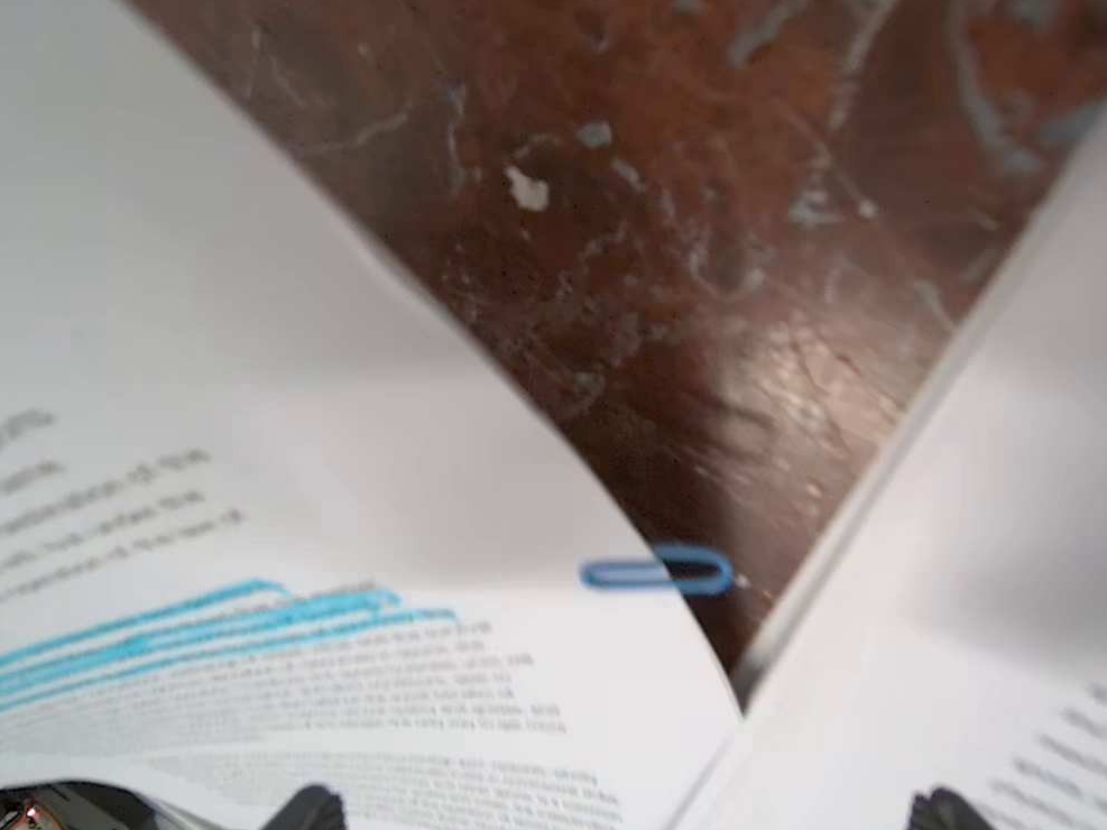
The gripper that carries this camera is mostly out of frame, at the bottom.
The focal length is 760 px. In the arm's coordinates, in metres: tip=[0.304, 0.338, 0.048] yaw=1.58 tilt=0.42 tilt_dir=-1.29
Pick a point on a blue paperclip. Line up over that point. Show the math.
Blue paperclip: pixel (656, 575)
Going straight down, the gripper lands at: (716, 597)
Error right in the image ≈ -0.010 m
Error up in the image ≈ 0.001 m
Image right, in the arm's axes = (cos(yaw), sin(yaw)) = (cos(1.58), sin(1.58)) = (-0.009, 1.000)
Image up, in the arm's axes = (-sin(yaw), cos(yaw)) = (-1.000, -0.009)
Move = error right × image right + error up × image up = -0.010 × (-0.009, 1.000) + 0.001 × (-1.000, -0.009) = (-0.001, -0.010) m
Goal = tip + move = (0.304, 0.338) + (-0.001, -0.010) = (0.303, 0.328) m
Distance to move = √((-0.001)² + (-0.010)²) = 0.010 m
Lined up before moving (within 0.02 m)? 0.010 < 0.02, so yes
